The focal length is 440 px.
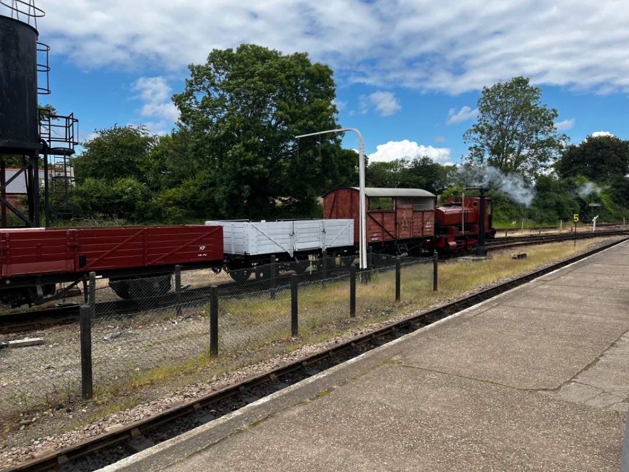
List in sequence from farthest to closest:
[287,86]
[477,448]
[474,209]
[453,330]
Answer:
[287,86]
[474,209]
[453,330]
[477,448]

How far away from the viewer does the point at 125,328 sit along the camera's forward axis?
927 centimetres

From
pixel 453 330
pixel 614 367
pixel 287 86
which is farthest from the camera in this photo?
pixel 287 86

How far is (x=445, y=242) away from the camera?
866 inches

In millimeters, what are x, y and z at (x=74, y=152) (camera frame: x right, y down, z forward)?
(-7853, -2732, 14258)

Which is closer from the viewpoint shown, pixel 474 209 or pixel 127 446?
pixel 127 446

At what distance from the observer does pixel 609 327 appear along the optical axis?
8891 millimetres

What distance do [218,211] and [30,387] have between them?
2813 centimetres

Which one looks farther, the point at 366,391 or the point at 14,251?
the point at 14,251

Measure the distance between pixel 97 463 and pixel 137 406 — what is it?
3.81 ft

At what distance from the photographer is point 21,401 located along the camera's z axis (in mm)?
5695

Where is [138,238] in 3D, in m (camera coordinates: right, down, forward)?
(-4.59, 0.07, 11.39)

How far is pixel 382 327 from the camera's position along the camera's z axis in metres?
9.22

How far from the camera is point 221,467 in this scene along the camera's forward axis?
405cm

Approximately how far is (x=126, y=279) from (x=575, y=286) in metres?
13.3

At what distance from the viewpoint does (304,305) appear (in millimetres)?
10828

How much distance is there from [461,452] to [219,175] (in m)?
29.0

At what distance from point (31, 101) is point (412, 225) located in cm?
1488

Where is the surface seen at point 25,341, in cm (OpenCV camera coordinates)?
(-542, 199, 820)

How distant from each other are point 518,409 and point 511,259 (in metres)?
17.6

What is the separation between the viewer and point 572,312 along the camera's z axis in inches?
405

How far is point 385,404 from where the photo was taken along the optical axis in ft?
17.6

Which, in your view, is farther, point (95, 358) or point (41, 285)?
point (41, 285)
